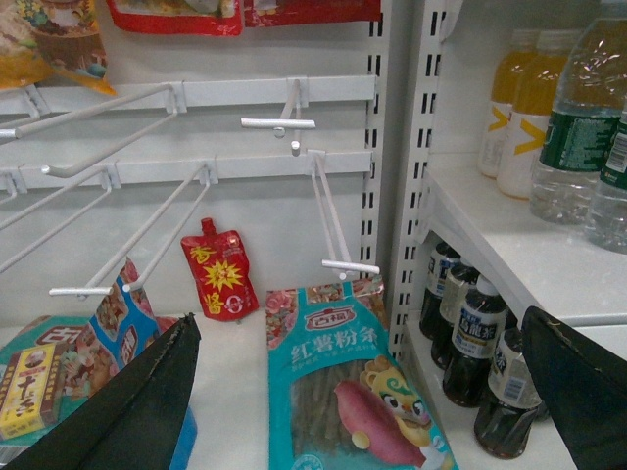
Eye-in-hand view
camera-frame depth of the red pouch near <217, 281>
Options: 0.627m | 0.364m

0.627m

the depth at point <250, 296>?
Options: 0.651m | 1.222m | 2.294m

0.651m

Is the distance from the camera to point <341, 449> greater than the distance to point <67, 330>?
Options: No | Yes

No

